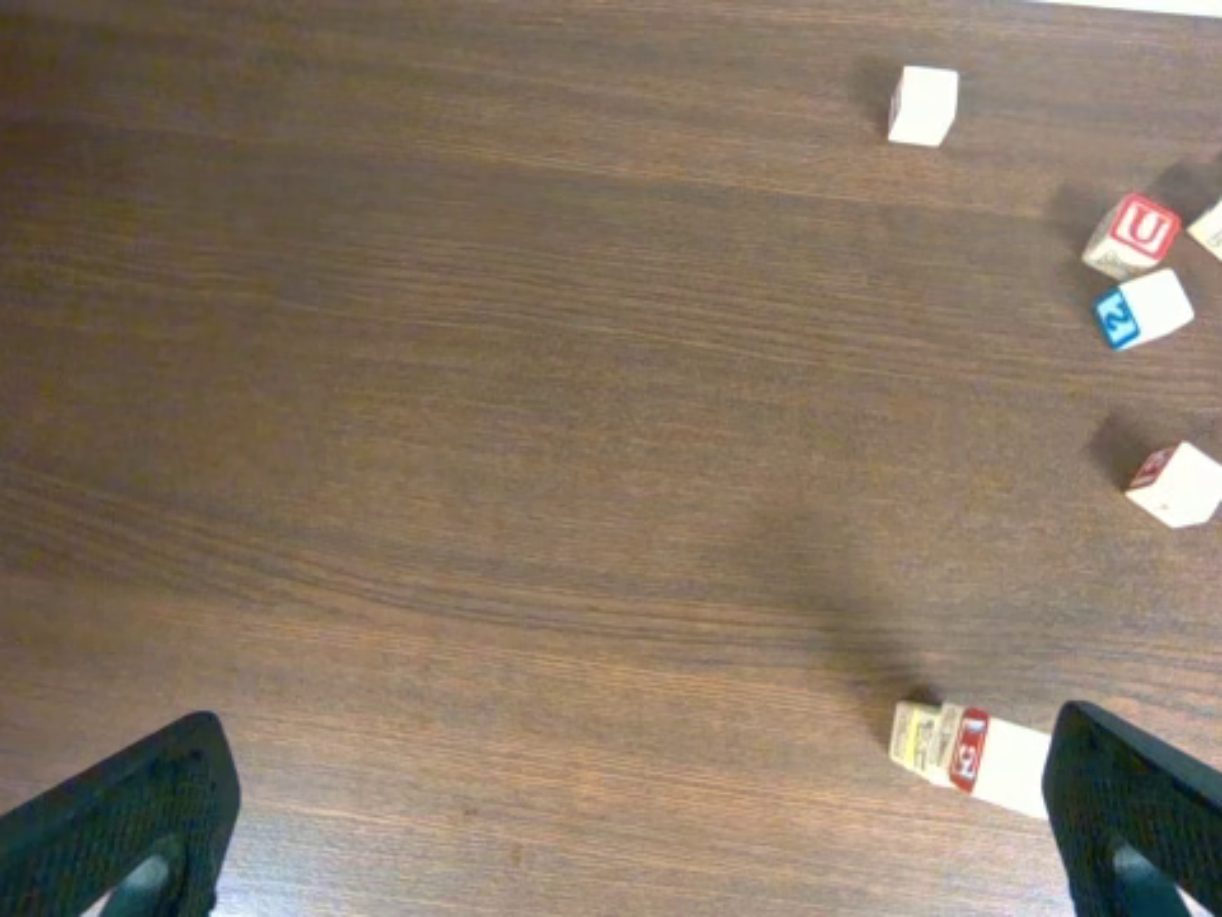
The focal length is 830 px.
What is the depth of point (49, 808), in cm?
7.0
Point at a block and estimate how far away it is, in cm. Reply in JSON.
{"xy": [1179, 487], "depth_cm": 41.7}
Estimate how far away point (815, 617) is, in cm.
43.9
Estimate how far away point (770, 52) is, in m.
0.51
